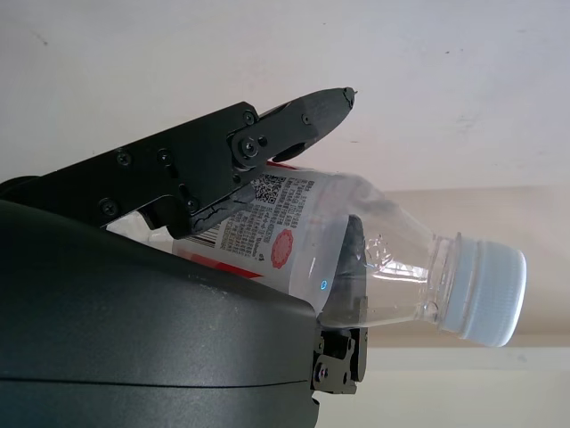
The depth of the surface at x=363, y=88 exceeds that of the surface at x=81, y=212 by 0.230 meters.
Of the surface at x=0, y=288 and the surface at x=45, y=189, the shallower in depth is the surface at x=0, y=288.
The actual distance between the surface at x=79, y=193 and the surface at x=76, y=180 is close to 0.003 meters.
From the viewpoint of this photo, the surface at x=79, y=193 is 0.071 meters away.
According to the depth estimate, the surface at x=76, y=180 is 0.071 meters from the camera.
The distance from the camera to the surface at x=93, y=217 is 0.073 meters.
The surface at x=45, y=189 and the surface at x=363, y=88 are 0.278 meters apart.
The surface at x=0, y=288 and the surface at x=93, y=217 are 0.030 meters apart.
